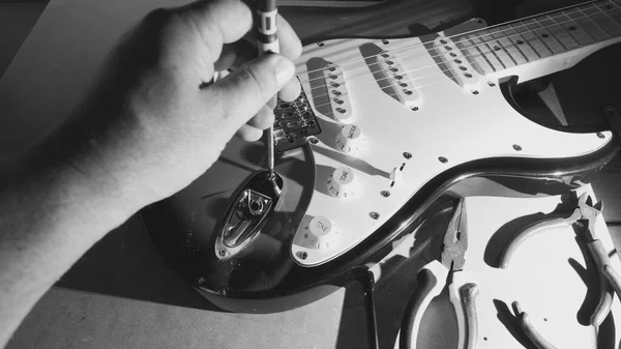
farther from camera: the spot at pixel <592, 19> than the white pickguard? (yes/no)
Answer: yes
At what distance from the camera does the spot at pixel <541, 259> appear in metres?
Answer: Roughly 0.492m from the viewpoint.
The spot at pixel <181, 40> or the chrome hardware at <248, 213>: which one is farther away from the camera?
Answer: The chrome hardware at <248, 213>.
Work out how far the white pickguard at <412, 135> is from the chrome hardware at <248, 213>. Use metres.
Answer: About 0.153m apart.
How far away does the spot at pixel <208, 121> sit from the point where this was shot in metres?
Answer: It's about 0.351m away.
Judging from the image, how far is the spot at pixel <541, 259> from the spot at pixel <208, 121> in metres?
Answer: Looks like 0.296m.
